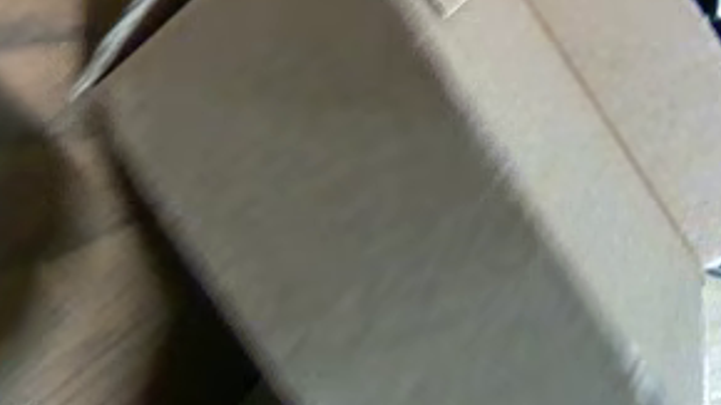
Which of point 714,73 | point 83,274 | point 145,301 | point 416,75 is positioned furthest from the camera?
point 714,73

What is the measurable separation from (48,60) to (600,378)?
66mm

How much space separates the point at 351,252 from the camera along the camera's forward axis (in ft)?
0.285

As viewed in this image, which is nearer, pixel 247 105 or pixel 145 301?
pixel 247 105

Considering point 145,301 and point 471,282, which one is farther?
point 145,301

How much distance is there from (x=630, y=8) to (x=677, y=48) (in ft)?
0.058

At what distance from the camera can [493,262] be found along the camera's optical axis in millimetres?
84

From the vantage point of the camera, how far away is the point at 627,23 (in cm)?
25.0

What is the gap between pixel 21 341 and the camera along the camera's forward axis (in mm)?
96

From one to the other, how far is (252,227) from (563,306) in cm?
3.2

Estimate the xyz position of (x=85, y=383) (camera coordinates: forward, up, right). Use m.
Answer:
(0.117, -0.027, -0.041)

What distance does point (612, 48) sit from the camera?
25.3 cm

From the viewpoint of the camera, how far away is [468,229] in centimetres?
8.3

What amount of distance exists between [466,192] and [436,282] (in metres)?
0.010

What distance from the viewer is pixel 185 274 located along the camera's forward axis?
141mm

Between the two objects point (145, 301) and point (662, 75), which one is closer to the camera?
point (145, 301)

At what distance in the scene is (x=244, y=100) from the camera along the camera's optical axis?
0.084 m

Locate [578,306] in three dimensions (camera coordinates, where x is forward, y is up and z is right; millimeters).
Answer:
(84, -10, 20)

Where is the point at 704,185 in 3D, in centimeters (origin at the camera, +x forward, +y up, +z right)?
(26.3, 0.6, 10.0)

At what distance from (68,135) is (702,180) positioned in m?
0.217

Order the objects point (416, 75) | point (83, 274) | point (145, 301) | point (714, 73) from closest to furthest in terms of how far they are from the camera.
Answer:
point (416, 75)
point (83, 274)
point (145, 301)
point (714, 73)

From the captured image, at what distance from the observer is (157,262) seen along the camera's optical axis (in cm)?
12.9
